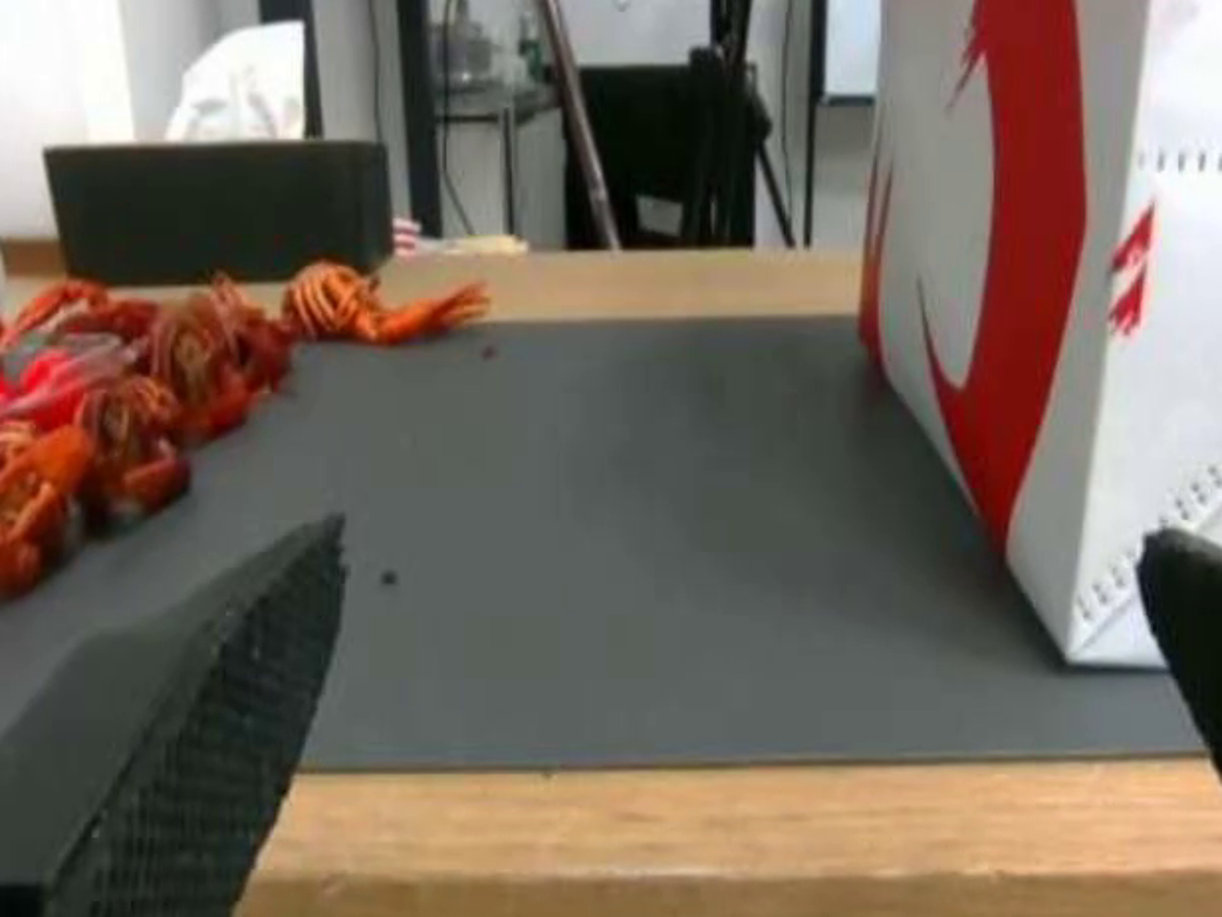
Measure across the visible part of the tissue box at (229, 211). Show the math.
Actual span: about 24.6 cm
Opposite edges: (56, 217), (389, 207)
Span in the image = sqrt((389 - 56)^2 + (217 - 207)^2) = 333 px
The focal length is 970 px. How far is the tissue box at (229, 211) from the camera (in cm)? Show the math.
Distance = focal length * actual span / span in the image = 970 * 24.6 / 333 = 71.7 cm
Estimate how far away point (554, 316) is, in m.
0.624
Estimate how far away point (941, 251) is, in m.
0.321
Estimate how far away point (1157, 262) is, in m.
0.218
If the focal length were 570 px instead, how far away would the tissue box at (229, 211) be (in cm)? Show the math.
Distance = focal length * actual span / span in the image = 570 * 24.6 / 333 = 42.1 cm
